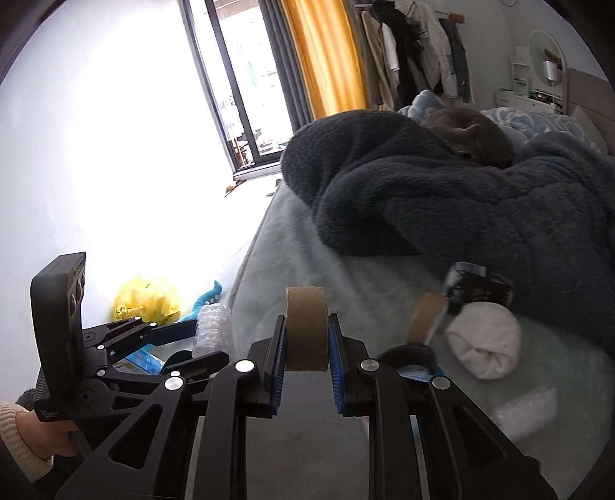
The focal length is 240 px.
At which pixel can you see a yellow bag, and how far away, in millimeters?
[144,298], 836 millimeters

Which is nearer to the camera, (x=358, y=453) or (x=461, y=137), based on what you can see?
(x=358, y=453)

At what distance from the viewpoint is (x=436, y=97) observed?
1.399 feet

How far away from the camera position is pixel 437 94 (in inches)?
54.75

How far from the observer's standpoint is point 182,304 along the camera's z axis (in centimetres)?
98.9

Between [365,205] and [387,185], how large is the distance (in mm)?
35

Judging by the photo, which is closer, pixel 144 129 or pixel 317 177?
pixel 317 177

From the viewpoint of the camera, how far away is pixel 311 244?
344mm

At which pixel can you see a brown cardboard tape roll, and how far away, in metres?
(306, 327), 0.111 metres

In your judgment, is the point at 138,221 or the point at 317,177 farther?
the point at 138,221

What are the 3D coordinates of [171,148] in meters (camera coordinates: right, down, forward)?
(-0.942, -0.764, 1.305)

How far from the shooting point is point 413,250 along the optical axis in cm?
28.5

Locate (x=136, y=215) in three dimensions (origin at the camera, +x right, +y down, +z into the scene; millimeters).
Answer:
(-926, -234, 1017)

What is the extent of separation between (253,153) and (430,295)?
7.668 ft

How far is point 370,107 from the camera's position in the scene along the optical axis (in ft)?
4.902

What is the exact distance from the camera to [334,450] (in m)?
0.131

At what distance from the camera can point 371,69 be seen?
1160mm

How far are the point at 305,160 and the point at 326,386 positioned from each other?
0.948 ft

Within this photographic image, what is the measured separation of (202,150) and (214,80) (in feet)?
2.569

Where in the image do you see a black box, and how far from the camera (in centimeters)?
(479,289), 18.3 centimeters
